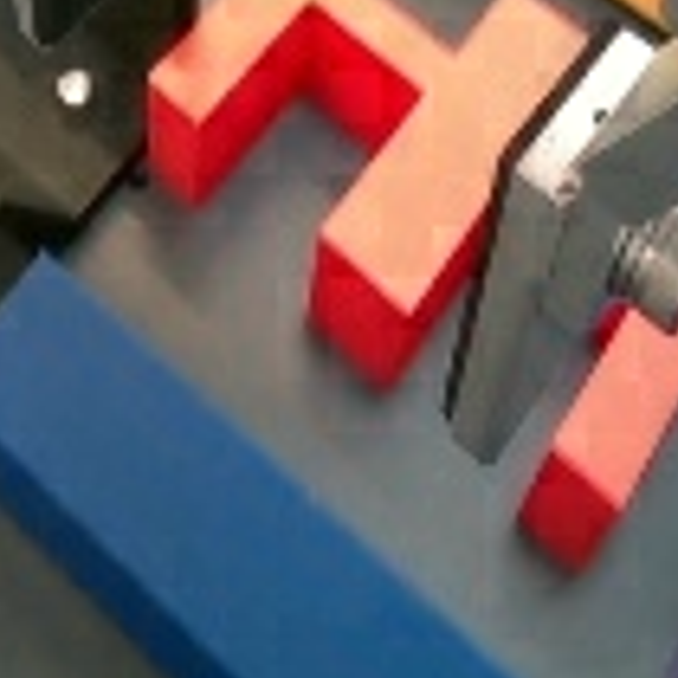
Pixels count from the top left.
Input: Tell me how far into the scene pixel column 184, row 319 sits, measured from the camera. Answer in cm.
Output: 29.1 centimeters
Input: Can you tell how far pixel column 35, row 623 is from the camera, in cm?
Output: 24.7 centimeters
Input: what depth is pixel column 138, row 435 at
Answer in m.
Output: 0.232 meters
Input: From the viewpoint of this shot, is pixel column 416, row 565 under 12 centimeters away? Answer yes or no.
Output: No
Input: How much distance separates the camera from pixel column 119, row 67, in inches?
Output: 12.6 inches
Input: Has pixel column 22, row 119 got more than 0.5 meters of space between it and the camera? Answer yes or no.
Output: No
